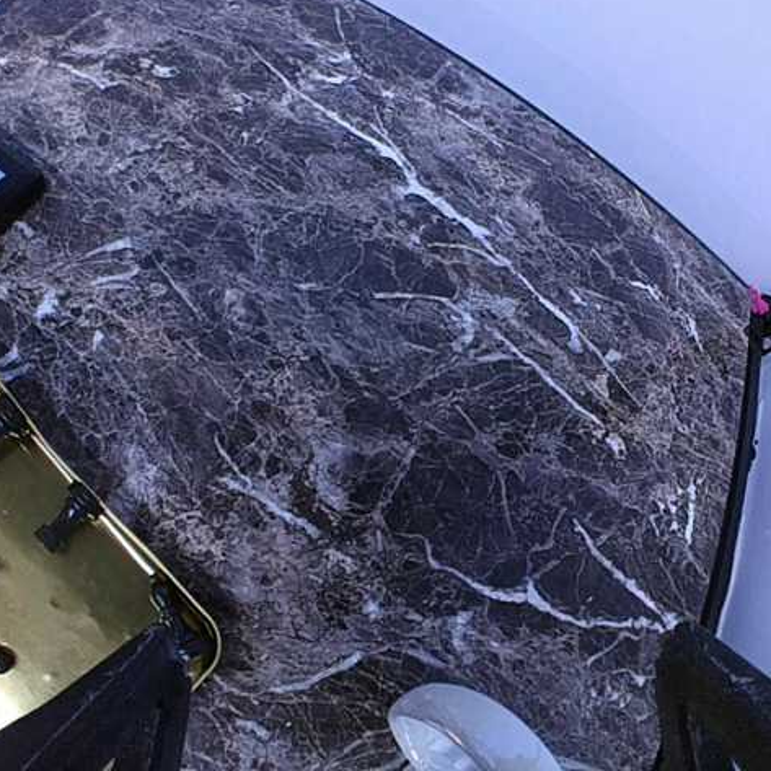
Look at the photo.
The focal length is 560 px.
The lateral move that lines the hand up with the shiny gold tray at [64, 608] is 13.9cm left.
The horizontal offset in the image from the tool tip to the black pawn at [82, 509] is 12.7cm left.
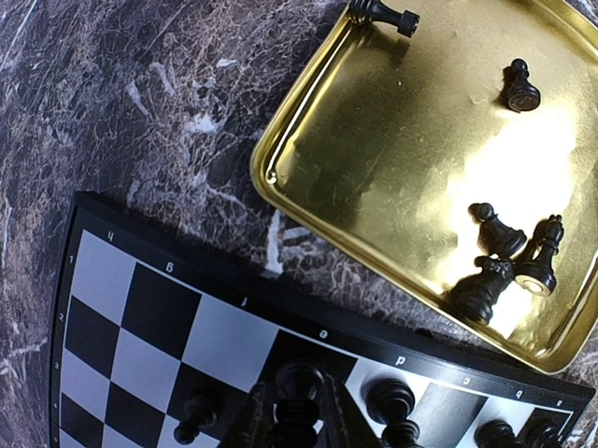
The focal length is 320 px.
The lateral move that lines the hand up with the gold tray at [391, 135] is 3.7cm right.
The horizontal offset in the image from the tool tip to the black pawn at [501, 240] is 8.2cm right.
